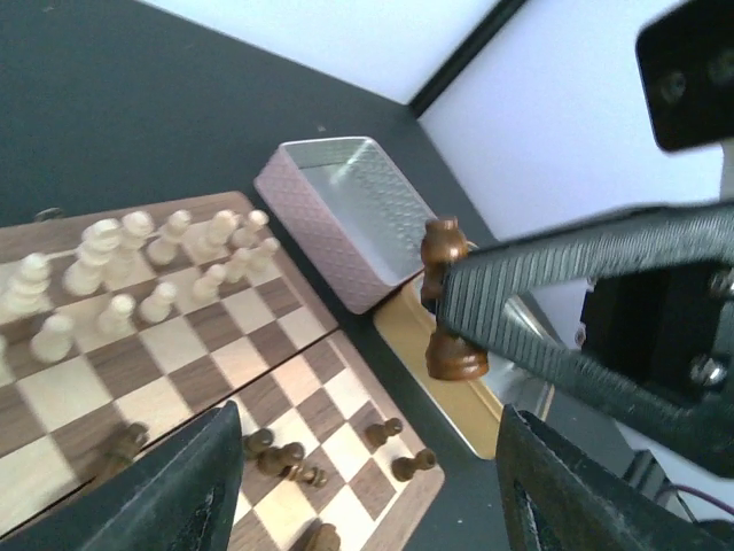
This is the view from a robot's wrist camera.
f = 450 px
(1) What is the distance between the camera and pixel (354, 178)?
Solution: 56.5 cm
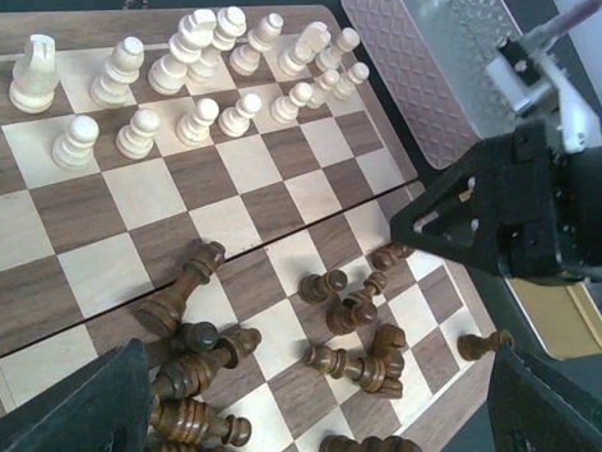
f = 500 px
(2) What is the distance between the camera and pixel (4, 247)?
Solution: 19.4 cm
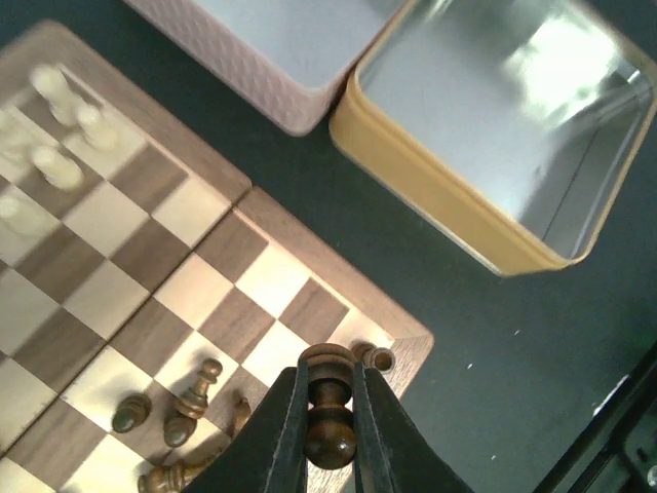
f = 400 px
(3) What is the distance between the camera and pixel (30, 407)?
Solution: 18.5 cm
